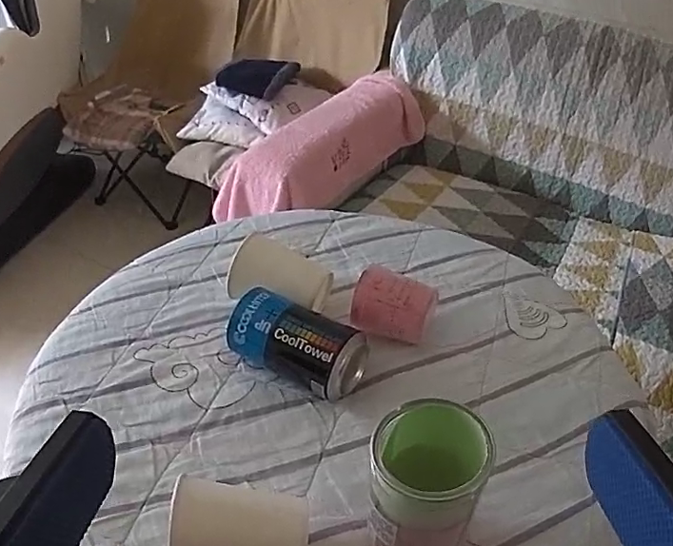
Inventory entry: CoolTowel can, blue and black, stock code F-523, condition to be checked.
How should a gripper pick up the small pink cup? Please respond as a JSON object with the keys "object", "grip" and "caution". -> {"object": "small pink cup", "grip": "close the jaws gently across the sides of the cup", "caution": "use light force to avoid crushing it, and do not let it roll"}
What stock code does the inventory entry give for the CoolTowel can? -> F-523
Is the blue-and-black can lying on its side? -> Yes, it is.
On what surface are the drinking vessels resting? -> They are resting on a round table covered with a pale, striped, quilted cloth.
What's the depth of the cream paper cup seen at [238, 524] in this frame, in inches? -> 13.4
